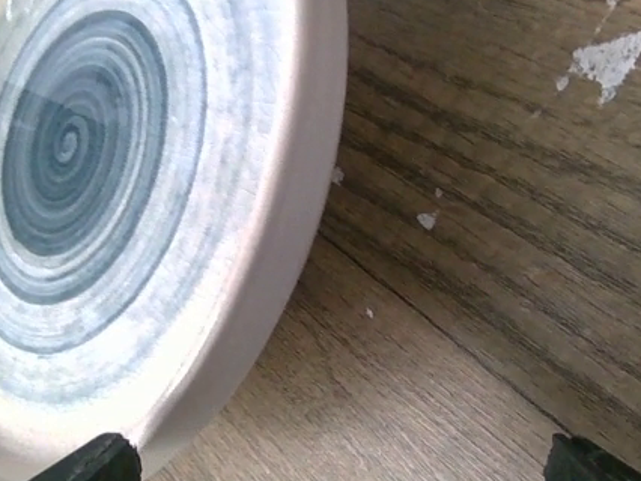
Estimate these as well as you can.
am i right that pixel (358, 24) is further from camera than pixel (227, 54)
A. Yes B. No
A
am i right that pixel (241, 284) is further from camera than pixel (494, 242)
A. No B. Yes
A
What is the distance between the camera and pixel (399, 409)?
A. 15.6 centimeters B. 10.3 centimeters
A
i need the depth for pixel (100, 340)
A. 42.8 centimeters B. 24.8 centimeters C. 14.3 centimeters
C
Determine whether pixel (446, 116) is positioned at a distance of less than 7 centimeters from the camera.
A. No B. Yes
A
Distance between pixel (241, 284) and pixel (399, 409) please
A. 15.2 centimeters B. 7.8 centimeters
B
